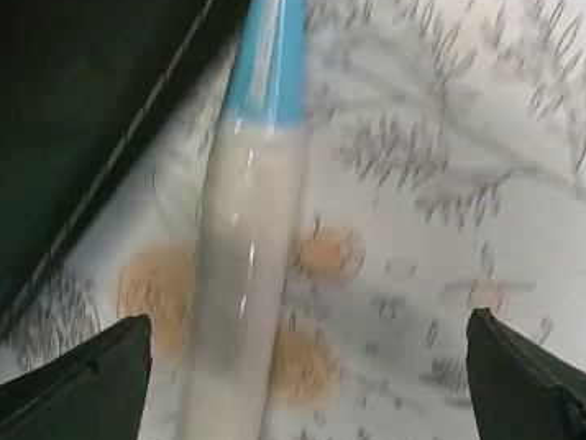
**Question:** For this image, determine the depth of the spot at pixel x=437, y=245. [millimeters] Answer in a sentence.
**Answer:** From where the picture was taken, the spot at pixel x=437, y=245 is about 182 mm away.

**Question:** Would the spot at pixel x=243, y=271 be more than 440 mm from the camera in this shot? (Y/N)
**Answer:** N

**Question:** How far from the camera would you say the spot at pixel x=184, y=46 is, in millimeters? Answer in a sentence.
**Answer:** Along the camera's viewing axis, the spot at pixel x=184, y=46 is 186 mm out.

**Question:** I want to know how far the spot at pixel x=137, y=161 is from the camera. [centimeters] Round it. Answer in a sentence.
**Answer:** The z-distance from the camera to the spot at pixel x=137, y=161 is 20 cm.

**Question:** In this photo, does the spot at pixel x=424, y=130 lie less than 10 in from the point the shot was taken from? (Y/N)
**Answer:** Y

